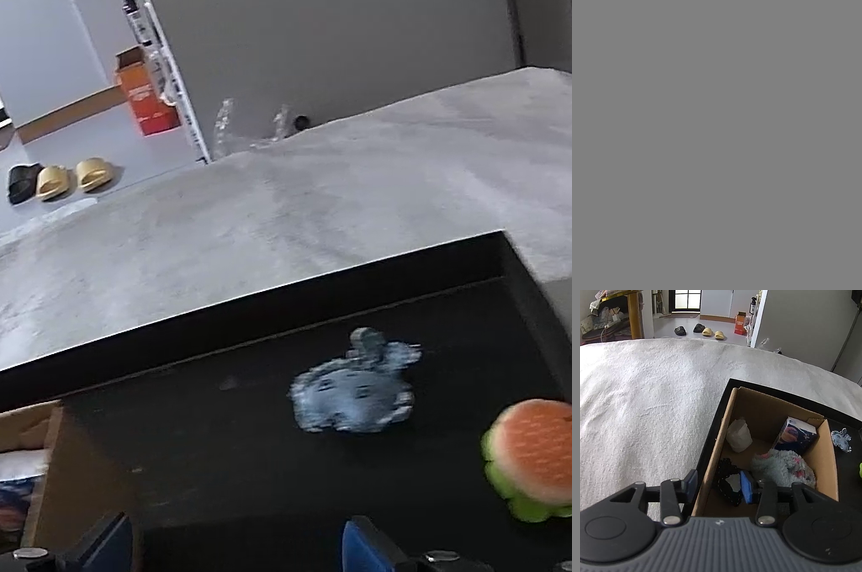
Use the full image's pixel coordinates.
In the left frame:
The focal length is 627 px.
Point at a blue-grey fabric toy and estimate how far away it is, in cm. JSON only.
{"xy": [352, 392], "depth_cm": 30.7}
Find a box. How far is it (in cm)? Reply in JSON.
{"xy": [84, 460], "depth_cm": 25.4}
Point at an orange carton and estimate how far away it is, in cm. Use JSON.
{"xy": [144, 88], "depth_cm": 189.5}
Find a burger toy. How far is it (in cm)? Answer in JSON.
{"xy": [546, 460], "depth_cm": 23.4}
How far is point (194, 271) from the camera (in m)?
0.492
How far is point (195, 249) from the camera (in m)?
0.515
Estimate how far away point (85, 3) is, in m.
2.109
